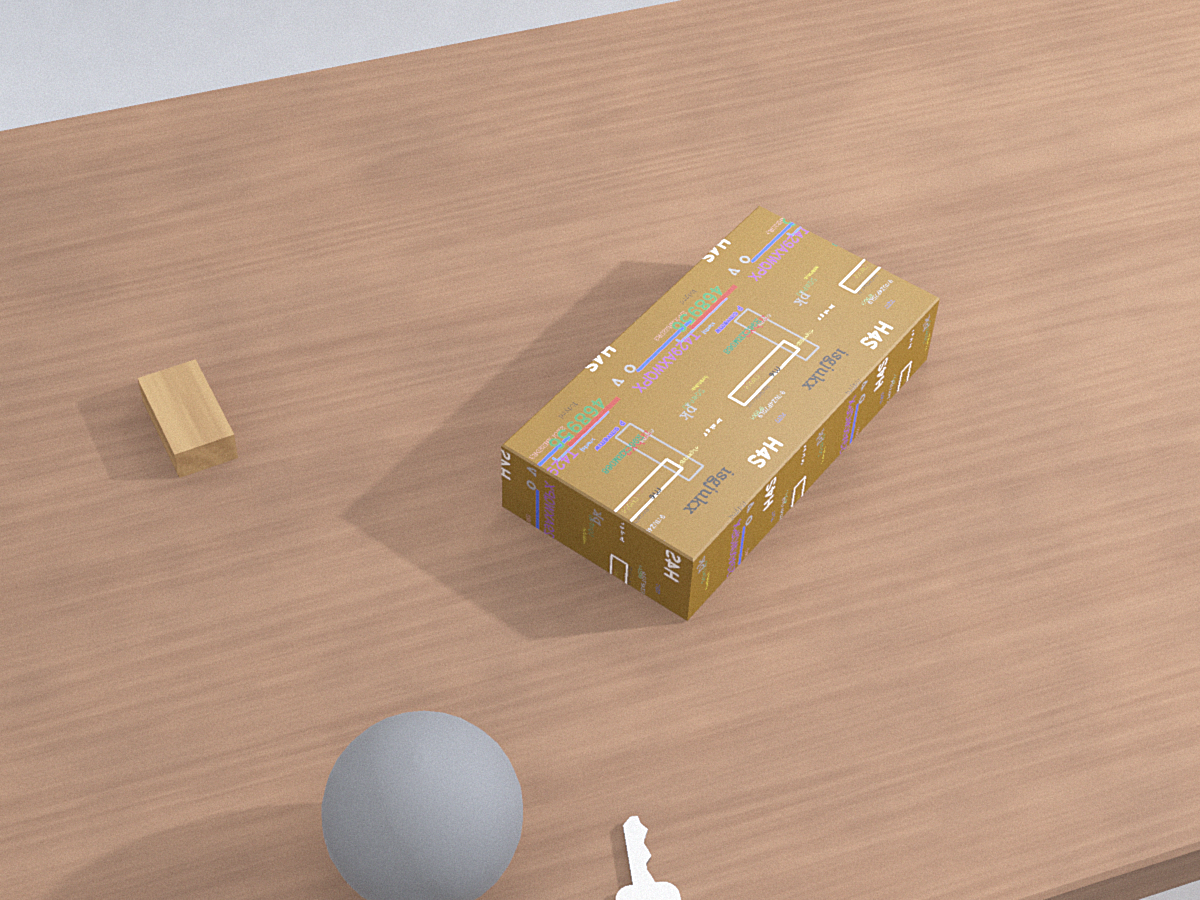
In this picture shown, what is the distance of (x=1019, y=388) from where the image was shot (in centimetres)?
84.2

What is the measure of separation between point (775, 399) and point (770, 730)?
0.134 metres

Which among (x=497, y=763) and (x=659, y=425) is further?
(x=659, y=425)

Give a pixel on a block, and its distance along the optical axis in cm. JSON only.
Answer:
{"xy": [188, 418], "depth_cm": 79.9}

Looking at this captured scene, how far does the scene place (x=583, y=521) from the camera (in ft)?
2.492

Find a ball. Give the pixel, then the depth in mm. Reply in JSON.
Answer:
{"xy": [422, 810], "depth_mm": 629}

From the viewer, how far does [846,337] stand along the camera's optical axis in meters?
0.805

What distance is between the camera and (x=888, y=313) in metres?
0.815

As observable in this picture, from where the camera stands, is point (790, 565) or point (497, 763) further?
point (790, 565)

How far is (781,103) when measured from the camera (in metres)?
0.962

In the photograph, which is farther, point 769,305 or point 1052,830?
point 769,305

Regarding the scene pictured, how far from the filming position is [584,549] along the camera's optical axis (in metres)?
0.772

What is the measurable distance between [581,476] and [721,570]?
0.212 feet

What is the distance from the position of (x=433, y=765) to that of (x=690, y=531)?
0.151 m

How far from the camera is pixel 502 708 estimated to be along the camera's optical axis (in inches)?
28.72

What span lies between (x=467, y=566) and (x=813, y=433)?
14.3 centimetres

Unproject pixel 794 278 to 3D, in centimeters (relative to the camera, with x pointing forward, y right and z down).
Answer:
(82.7, 8.1, -7.1)

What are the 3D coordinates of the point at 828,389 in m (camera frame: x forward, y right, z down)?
(0.786, 0.090, -0.024)

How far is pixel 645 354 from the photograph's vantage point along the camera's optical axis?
796mm
